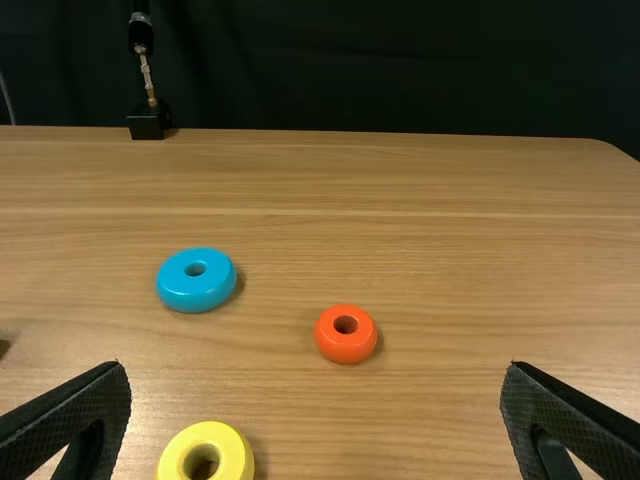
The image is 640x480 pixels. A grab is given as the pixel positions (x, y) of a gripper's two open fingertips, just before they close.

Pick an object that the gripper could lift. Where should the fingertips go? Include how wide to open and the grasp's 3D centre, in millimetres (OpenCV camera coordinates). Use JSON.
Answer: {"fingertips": [[144, 297], [248, 274]], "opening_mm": 83, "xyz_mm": [-94, 36, 317]}

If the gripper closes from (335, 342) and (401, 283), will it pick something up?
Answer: No

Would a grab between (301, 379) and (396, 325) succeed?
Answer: Yes

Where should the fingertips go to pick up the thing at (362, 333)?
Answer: [[299, 335], [389, 347]]

